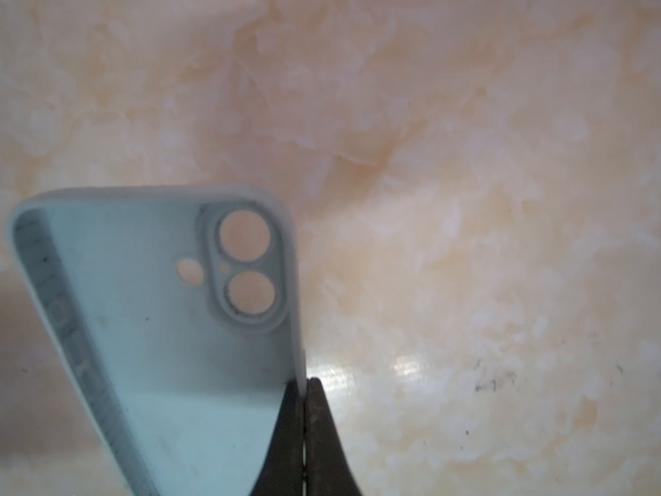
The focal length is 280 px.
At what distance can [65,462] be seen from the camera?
0.572 feet

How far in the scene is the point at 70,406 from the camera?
0.168 metres

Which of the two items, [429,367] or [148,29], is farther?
[429,367]

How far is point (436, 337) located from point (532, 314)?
0.060 meters

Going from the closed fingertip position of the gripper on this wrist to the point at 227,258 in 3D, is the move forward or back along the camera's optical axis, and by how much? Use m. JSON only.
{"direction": "back", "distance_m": 0.019}

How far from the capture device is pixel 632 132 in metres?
0.173

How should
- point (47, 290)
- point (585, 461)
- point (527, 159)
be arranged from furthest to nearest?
1. point (585, 461)
2. point (527, 159)
3. point (47, 290)

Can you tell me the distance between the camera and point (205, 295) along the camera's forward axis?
0.080 metres

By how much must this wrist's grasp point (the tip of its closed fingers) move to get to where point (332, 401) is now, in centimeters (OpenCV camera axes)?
(1.1, 4.6, 8.8)

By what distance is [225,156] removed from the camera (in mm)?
153

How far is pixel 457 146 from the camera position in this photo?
0.541 feet

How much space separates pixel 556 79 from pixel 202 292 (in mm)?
210

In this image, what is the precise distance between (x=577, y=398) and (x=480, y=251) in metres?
0.113

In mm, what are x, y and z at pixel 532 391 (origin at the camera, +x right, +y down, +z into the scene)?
(127, 85, 195)

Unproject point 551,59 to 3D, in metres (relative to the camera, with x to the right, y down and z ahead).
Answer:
(0.121, -0.098, 0.162)

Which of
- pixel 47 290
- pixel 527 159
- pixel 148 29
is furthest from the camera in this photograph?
pixel 527 159

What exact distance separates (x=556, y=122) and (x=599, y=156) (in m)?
0.032

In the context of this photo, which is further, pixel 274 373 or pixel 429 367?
pixel 429 367

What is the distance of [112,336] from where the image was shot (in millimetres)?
85

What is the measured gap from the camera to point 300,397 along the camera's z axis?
0.084 meters

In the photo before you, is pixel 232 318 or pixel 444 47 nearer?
pixel 232 318

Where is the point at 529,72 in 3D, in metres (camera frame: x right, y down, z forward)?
(0.110, -0.092, 0.162)

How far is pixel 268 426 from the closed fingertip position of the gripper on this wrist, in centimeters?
2.1

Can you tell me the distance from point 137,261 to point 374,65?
0.149 m

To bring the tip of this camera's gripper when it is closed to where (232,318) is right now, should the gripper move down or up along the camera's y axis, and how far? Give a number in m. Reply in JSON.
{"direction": "up", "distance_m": 0.026}

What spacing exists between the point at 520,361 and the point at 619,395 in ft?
0.222

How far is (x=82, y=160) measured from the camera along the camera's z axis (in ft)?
0.477
